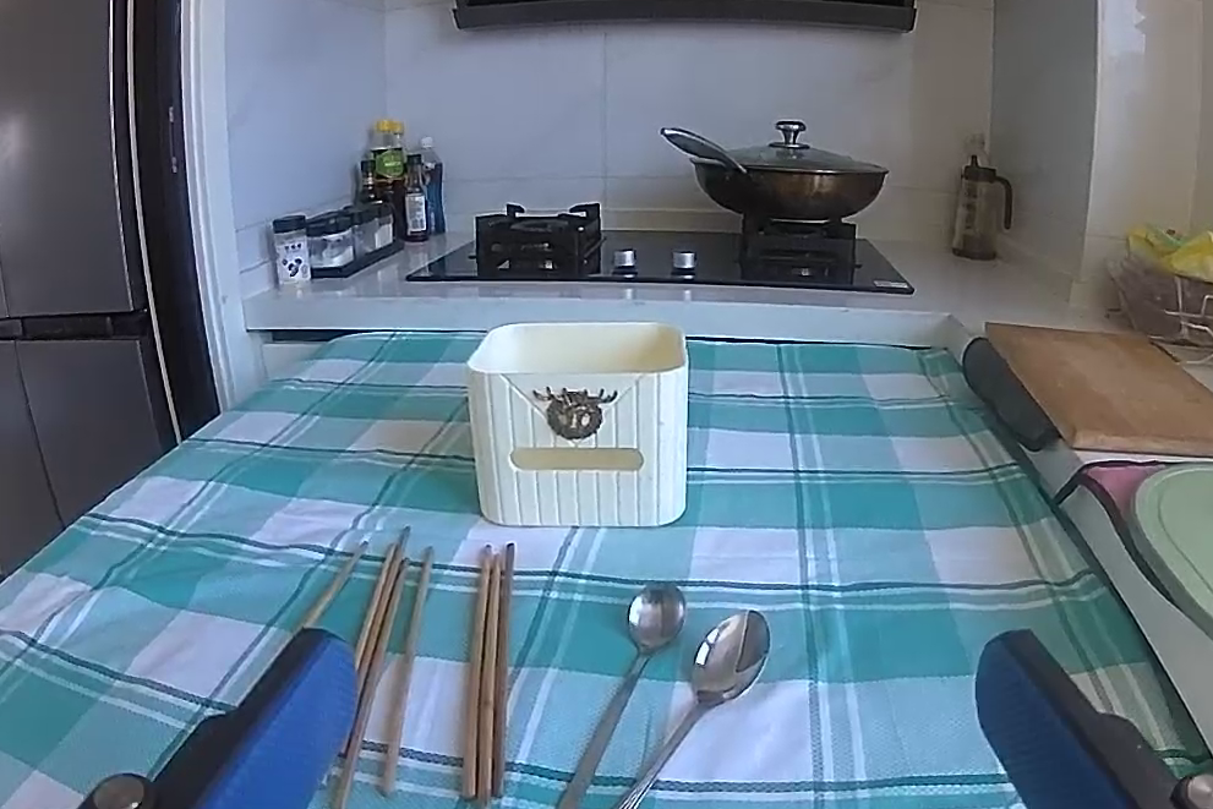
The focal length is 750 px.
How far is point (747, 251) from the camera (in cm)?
116.8
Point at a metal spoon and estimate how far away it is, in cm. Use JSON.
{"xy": [733, 654], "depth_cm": 40.8}
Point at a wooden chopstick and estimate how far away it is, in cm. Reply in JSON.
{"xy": [386, 781], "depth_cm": 32.7}
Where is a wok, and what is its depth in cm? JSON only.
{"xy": [787, 179], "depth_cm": 106.0}
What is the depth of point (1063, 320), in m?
0.911
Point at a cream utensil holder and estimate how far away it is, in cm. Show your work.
Pixel: (577, 410)
Opposite edges: (471, 424), (686, 424)
Apparent size = 686 - 471 = 215 px
True size ≈ 15.6 cm
Distance = focal length · true size / apparent size = 750 · 15.6 / 215 = 54.4 cm
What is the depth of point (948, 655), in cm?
42.2
